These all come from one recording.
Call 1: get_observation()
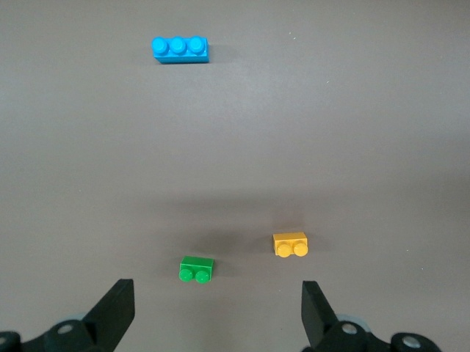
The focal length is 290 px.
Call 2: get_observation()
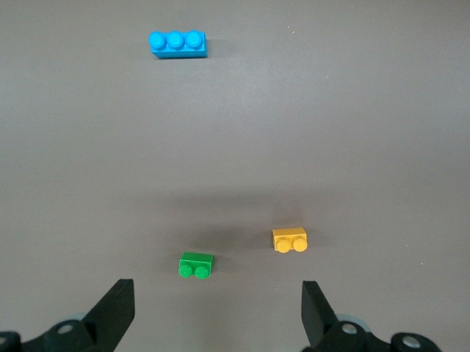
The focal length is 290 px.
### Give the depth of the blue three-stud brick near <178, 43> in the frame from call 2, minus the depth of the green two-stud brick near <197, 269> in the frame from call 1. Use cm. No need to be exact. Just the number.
-8

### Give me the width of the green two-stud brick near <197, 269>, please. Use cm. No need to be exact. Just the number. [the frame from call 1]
6

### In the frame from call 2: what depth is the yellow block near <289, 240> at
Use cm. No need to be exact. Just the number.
54

